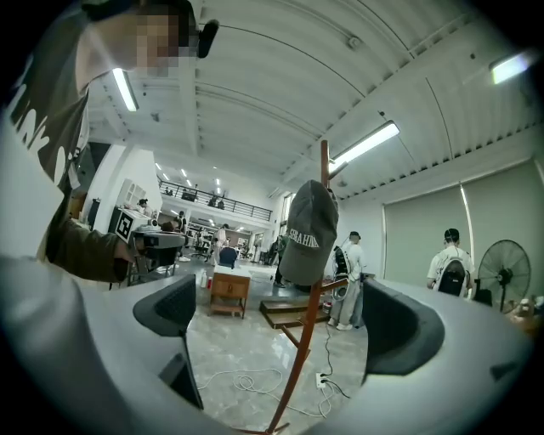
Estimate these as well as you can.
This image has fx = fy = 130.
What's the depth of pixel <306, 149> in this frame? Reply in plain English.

The camera is 6.5 feet from pixel <306, 149>.

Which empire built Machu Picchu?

The Inca Empire built Machu Picchu.

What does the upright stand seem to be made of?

Reddish-brown wood

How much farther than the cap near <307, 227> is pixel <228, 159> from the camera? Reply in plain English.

Estimated 7.1 feet.

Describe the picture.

A fisheye view of a large, bright indoor workspace shows a dark cap hanging on a stand between two gripper jaws, with several people, furniture and a fan around the room.

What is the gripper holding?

The gripper doesn't appear to be holding anything.

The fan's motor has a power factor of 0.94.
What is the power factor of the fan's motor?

0.94

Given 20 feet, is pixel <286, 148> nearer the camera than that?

Yes

